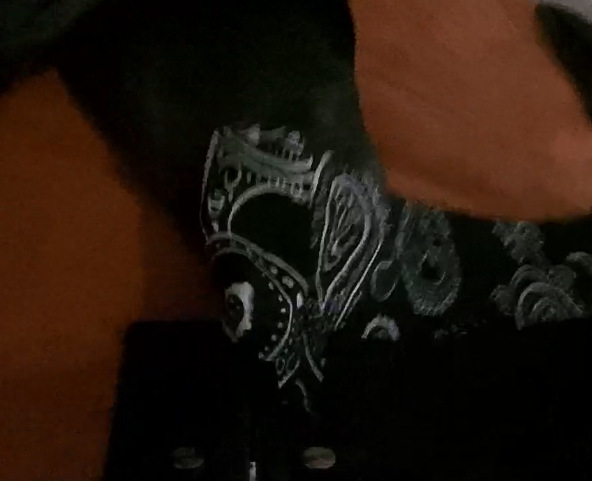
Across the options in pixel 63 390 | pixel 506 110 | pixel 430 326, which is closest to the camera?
pixel 63 390

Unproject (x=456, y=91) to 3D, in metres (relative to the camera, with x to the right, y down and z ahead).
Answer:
(0.118, -0.107, 0.283)

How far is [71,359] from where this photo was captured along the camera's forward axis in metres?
0.124

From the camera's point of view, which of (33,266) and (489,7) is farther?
(489,7)

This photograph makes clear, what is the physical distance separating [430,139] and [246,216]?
6.31 inches

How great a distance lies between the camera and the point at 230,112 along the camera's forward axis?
0.144 meters

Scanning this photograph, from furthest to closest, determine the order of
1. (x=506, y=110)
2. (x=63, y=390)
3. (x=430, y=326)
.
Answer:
(x=506, y=110) > (x=430, y=326) > (x=63, y=390)

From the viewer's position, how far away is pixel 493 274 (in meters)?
0.212

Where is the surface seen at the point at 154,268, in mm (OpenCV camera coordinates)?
(-50, 10, 147)

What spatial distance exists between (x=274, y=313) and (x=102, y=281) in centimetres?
6.1

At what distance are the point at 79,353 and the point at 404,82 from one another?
0.805 ft

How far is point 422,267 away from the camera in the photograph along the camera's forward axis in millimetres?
189

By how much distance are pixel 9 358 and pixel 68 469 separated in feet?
0.139

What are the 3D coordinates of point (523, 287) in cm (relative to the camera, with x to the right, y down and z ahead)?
(12.8, 2.5, 21.6)

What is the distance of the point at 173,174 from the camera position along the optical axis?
0.149 metres

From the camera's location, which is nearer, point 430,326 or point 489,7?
point 430,326

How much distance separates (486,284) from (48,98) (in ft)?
0.738

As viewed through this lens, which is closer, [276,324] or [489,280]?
[276,324]

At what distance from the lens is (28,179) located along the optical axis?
0.463 ft

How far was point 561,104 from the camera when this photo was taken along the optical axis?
353 millimetres

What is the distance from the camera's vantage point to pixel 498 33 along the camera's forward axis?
36.4 centimetres

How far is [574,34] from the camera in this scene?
43.4 centimetres

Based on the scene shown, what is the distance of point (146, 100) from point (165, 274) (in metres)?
0.066
